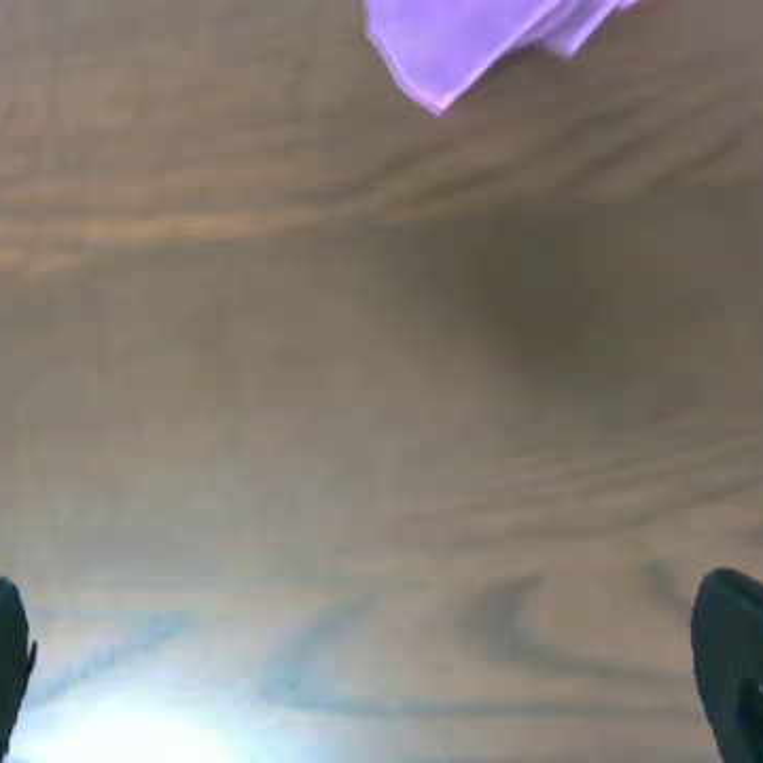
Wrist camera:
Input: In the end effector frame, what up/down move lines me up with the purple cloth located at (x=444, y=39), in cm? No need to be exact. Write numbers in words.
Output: Up eight centimetres.
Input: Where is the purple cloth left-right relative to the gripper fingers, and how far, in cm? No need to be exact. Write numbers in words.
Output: Right five centimetres.
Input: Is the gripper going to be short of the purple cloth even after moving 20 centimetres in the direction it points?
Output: Yes.
